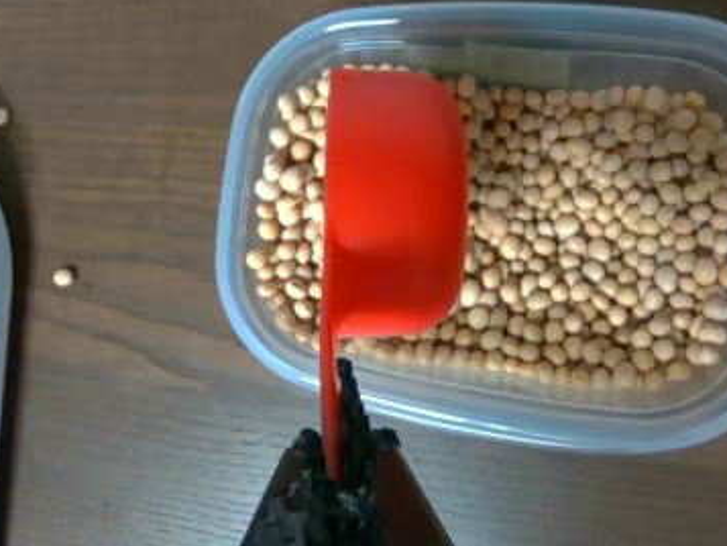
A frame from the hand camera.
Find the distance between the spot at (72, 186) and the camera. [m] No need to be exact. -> 0.30 meters or so.
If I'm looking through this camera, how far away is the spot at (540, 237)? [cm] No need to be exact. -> Approximately 22 centimeters.
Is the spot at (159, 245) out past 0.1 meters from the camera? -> yes
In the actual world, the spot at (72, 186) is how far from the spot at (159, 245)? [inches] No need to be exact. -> About 2 inches apart.
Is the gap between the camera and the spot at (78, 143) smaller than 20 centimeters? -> no
